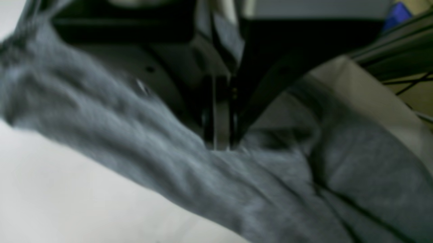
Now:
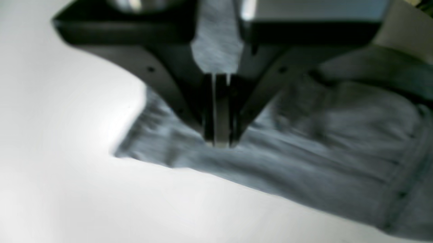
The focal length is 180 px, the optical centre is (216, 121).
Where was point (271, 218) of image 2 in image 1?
[95, 211]
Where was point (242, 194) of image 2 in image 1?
[65, 175]
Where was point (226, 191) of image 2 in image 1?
[45, 167]
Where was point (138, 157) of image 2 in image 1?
out of view
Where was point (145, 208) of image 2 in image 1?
out of view
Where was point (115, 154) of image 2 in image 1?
out of view
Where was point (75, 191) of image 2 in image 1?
out of view
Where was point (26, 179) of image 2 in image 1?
out of view
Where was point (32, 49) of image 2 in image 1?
out of view
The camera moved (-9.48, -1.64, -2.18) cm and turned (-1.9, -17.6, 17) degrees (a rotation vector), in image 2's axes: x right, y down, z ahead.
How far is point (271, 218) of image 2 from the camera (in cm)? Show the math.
Same point in image 1: (95, 211)
Lens distortion: small
With the camera's turn undone = (95, 211) rotated by (1.9, 17.6, -17) degrees = (189, 214)
Shift in x = 189 − 271 = -82 px
Pixels from centre = 189 − 216 = -27 px
Depth = (focal length × move right − pixels from centre × move ahead) ÷ shift = (180 × (-9.48) − (-27) × (-2.18)) ÷ (-82) = (-1706.4 − 58.86) ÷ (-82) = -1765.26 ÷ (-82) = 21.5 cm
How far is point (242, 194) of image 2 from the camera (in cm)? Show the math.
Same point in image 1: (65, 175)
Lens distortion: small
With the camera's turn undone = (65, 175) rotated by (1.9, 17.6, -17) degrees = (159, 188)
Shift in x = 159 − 242 = -83 px
Pixels from centre = 159 − 216 = -57 px
Depth = (focal length × move right − pixels from centre × move ahead) ÷ shift = (180 × (-9.48) − (-57) × (-2.18)) ÷ (-83) = (-1706.4 − 124.26) ÷ (-83) = -1830.66 ÷ (-83) = 22.1 cm
